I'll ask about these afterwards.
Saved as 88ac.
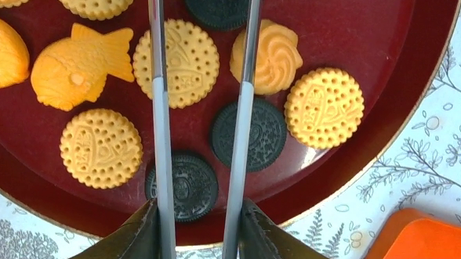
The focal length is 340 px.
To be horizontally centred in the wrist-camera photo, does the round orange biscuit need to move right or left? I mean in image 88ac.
Right.

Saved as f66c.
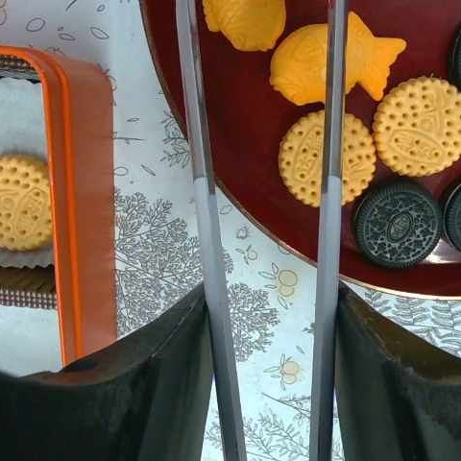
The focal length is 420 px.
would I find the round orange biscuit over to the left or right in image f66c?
Right.

